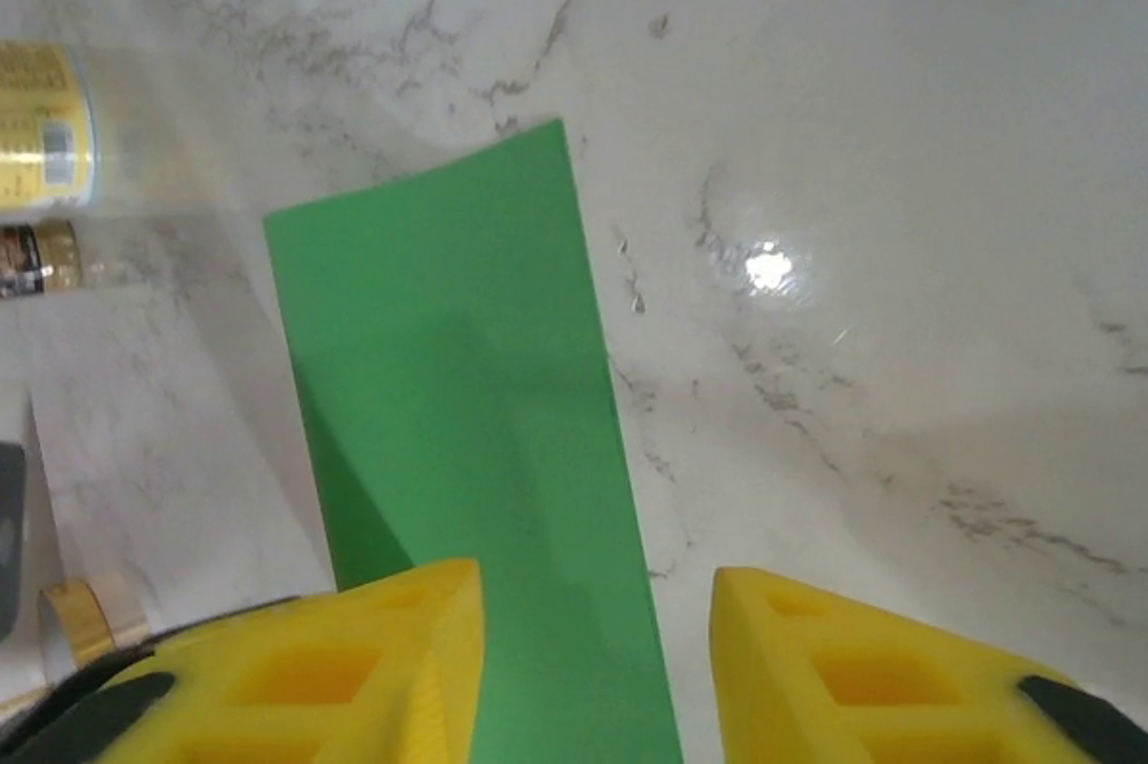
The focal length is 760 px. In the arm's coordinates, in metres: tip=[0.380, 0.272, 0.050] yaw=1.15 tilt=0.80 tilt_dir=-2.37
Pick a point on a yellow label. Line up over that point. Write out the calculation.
Yellow label: at (39, 144)
Going straight down, the gripper lands at: (757, 513)
Error right in the image: about -0.334 m
Error up in the image: about 0.068 m
Image right, in the arm's axes = (cos(yaw), sin(yaw)) = (cos(1.15), sin(1.15)) = (0.408, 0.913)
Image up, in the arm's axes = (-sin(yaw), cos(yaw)) = (-0.913, 0.408)
Move = error right * image right + error up * image up = -0.334 * (0.408, 0.913) + 0.068 * (-0.913, 0.408) = (-0.198, -0.277) m
New position = tip + move = (0.380, 0.272) + (-0.198, -0.277) = (0.182, -0.005) m
Length of the move = sqrt((-0.198)^2 + (-0.277)^2) = 0.340 m
Lined up before moving (within 0.02 m)? 0.340 >= 0.02, so no
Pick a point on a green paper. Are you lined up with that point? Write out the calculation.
Green paper: at (438, 294)
Going straight down, the gripper lands at: (757, 513)
Error right in the image: about -0.081 m
Error up in the image: about 0.027 m
Image right, in the arm's axes = (cos(yaw), sin(yaw)) = (cos(1.15), sin(1.15)) = (0.408, 0.913)
Image up, in the arm's axes = (-sin(yaw), cos(yaw)) = (-0.913, 0.408)
Move = error right * image right + error up * image up = -0.081 * (0.408, 0.913) + 0.027 * (-0.913, 0.408) = (-0.058, -0.063) m
New position = tip + move = (0.380, 0.272) + (-0.058, -0.063) = (0.322, 0.209) m
Length of the move = sqrt((-0.058)^2 + (-0.063)^2) = 0.086 m
Lined up (within 0.02 m)? 0.086 >= 0.02, so no
